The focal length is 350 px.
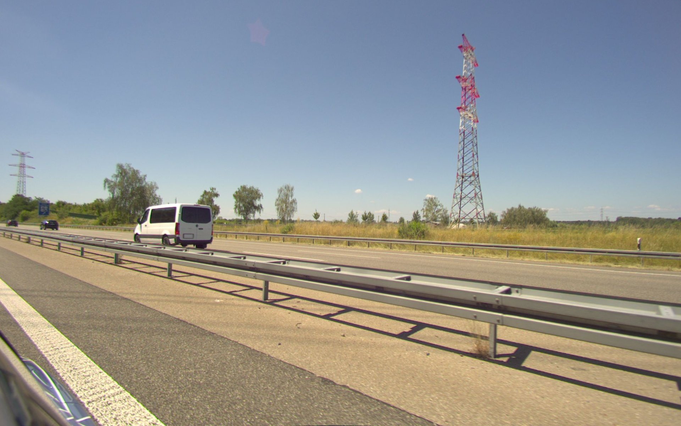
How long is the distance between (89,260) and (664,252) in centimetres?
2635

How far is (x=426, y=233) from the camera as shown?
2826 cm

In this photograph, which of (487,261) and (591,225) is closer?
(487,261)

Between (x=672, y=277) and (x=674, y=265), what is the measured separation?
6427mm

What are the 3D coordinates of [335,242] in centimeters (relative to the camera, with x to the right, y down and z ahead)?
(-1, 279, 3284)

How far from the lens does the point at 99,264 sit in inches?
466

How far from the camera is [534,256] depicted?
21.3 metres

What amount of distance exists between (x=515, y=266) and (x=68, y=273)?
1595 centimetres

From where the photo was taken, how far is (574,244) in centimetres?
2109

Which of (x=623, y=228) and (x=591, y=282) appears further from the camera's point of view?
(x=623, y=228)

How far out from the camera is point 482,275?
1117cm

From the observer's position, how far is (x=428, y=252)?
910 inches

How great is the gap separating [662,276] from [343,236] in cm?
2273

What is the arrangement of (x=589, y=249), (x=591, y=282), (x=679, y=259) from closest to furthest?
(x=591, y=282)
(x=679, y=259)
(x=589, y=249)

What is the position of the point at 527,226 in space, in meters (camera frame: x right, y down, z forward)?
(13.81, 1.05, 25.43)

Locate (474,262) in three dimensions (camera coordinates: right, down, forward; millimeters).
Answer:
(6648, 2358, 16847)

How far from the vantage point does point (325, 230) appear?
118 feet

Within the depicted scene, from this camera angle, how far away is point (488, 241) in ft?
81.6

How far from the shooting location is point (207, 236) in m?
15.1

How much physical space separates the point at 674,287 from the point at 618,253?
8.02 m

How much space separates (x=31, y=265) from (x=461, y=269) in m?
14.4

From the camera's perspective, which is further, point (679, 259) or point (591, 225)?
point (591, 225)

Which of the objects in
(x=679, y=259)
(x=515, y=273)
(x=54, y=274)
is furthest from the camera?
(x=679, y=259)
